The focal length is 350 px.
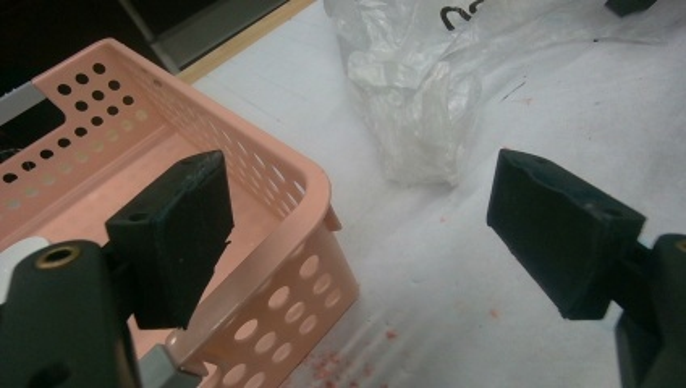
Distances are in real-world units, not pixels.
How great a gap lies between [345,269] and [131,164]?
0.813 ft

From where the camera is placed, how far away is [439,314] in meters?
0.158

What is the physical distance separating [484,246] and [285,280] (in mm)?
102

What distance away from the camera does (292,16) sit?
42.5cm

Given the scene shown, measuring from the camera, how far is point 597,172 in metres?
0.178

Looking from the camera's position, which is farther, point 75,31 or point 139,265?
point 75,31

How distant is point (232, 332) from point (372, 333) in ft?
0.234

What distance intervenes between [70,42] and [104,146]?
1432 millimetres

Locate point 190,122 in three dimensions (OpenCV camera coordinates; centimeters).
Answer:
(-9.9, -4.7, 22.5)

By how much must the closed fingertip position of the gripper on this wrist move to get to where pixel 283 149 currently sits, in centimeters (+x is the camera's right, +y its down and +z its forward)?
(-2.6, -1.2, 1.8)

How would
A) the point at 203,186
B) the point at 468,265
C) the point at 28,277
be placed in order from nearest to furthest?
the point at 28,277, the point at 203,186, the point at 468,265

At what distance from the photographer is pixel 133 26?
1.352m

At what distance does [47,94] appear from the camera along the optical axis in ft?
0.875

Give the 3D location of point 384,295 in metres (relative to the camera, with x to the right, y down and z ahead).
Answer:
(0.020, 0.049, 0.171)

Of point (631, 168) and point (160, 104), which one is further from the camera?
point (160, 104)

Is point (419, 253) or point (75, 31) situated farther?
point (75, 31)

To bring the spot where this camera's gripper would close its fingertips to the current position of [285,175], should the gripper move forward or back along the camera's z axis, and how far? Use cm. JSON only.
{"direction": "forward", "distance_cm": 2.8}

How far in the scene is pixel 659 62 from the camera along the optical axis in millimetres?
212

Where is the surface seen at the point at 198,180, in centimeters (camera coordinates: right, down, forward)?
(-3.6, -0.4, 8.7)

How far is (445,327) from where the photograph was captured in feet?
0.503

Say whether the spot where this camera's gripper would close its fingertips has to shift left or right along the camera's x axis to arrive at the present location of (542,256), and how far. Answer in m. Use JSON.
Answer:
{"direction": "right", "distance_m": 0.044}

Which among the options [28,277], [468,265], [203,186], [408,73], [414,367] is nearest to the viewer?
[28,277]

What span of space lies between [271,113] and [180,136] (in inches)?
3.35

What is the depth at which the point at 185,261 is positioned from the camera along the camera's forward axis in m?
0.079

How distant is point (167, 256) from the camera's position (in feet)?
0.236

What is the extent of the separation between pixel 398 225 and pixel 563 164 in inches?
3.71

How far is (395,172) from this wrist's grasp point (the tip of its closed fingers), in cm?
11.3
